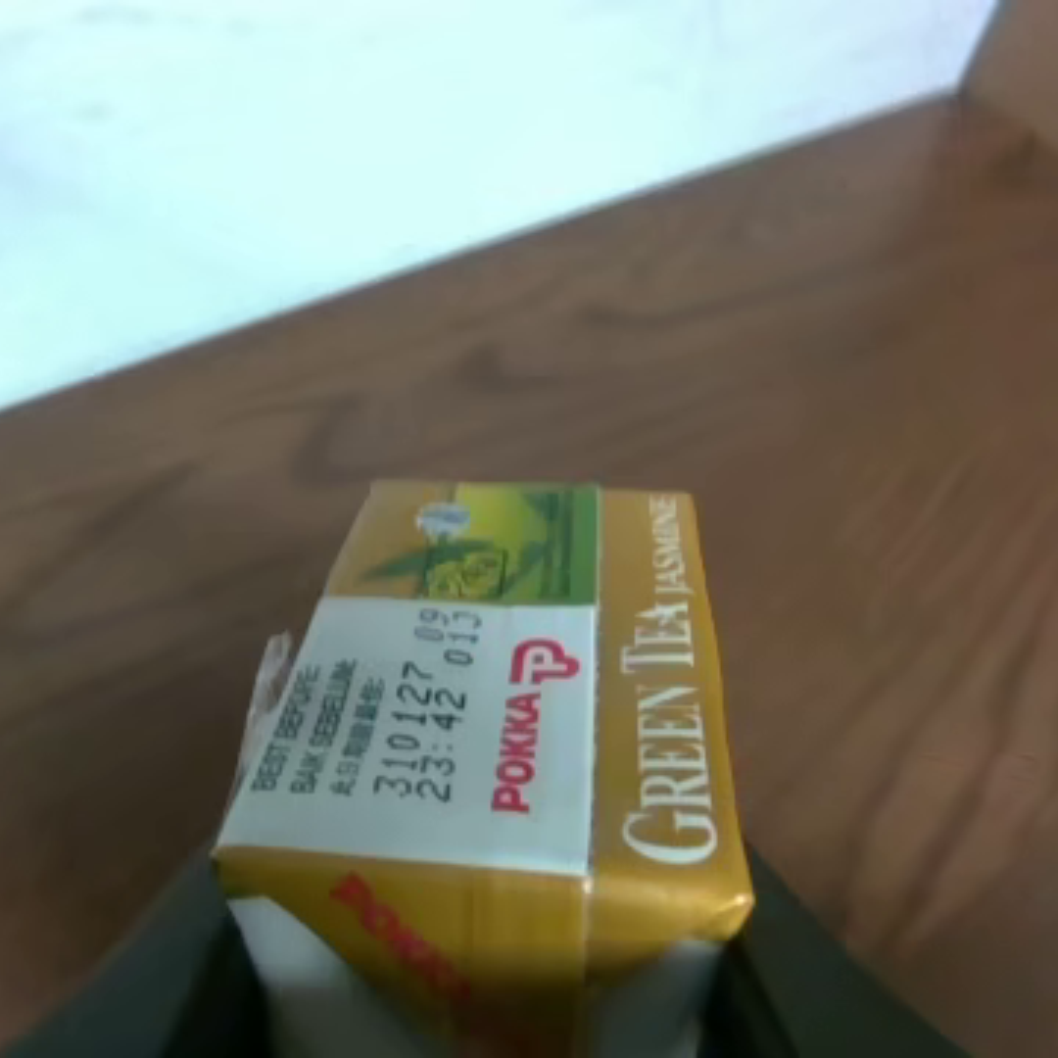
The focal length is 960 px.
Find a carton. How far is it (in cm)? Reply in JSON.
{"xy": [486, 877], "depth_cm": 6.6}
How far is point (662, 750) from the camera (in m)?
0.075
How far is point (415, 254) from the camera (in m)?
0.475
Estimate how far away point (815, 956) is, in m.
0.062
